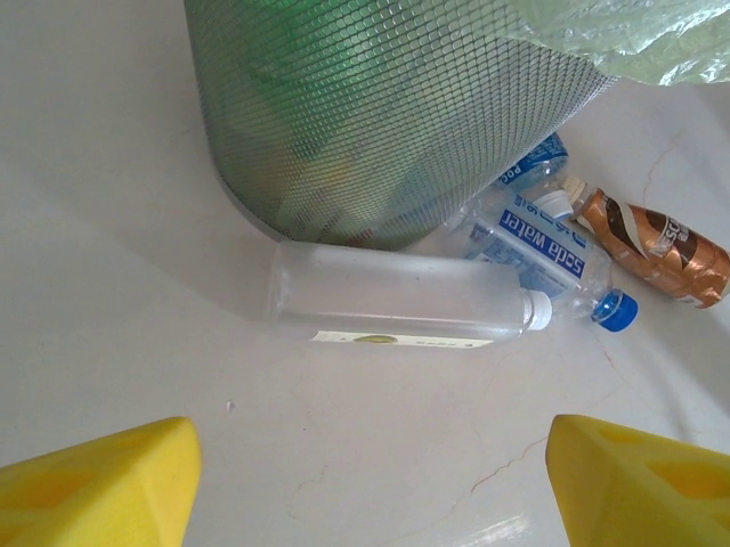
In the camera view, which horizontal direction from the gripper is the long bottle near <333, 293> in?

left

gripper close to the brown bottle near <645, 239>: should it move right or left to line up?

right

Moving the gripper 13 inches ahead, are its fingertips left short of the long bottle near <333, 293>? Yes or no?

No

